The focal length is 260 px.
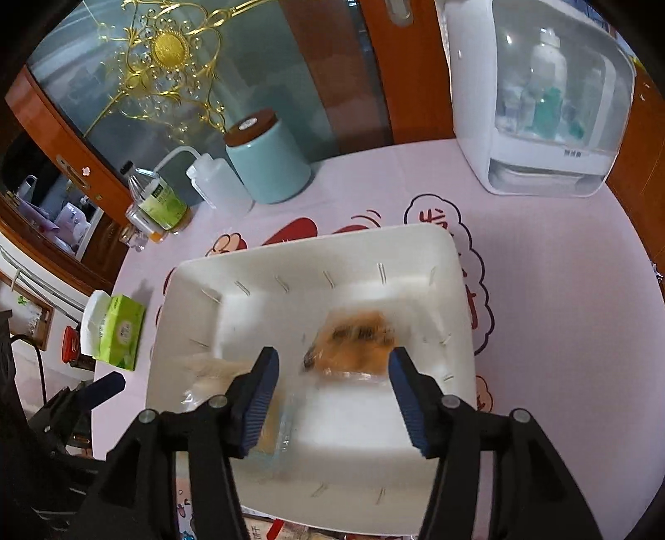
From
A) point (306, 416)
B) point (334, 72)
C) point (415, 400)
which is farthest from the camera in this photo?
point (334, 72)

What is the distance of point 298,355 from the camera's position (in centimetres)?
27.5

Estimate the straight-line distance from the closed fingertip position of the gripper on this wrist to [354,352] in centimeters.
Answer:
8.9

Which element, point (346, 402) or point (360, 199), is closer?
point (346, 402)

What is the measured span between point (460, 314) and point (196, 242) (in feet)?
1.480

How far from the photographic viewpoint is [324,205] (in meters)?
0.368

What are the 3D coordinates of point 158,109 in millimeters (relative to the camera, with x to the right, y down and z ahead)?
(-332, -335, 305)

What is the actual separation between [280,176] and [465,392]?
362 mm

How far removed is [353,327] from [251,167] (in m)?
0.275

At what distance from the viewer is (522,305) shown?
0.224 meters

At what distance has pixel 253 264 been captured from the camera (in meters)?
0.267

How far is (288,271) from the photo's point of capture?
0.276m

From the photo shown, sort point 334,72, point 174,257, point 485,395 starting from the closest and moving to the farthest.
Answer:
point 485,395 → point 334,72 → point 174,257

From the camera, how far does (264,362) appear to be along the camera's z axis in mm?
107

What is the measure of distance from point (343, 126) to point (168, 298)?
1.342 feet

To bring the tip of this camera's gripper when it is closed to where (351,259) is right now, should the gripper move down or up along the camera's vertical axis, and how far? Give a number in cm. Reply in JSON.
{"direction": "up", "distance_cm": 6.2}

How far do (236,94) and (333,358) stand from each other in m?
0.438

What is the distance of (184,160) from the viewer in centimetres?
43.4

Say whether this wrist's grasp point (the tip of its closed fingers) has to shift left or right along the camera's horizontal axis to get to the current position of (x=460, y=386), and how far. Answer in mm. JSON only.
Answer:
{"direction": "right", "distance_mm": 94}

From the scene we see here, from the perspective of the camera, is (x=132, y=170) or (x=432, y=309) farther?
(x=132, y=170)

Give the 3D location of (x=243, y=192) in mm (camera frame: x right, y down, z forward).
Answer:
(-153, -158, 393)

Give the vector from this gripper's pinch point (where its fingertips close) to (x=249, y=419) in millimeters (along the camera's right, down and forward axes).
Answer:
(-30, 10, -53)

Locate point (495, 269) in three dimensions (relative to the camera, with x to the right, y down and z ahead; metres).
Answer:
(0.187, -0.019, 0.251)

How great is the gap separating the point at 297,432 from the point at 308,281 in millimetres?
169

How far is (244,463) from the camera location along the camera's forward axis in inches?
8.92

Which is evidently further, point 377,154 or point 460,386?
point 377,154

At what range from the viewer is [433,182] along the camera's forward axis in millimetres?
331
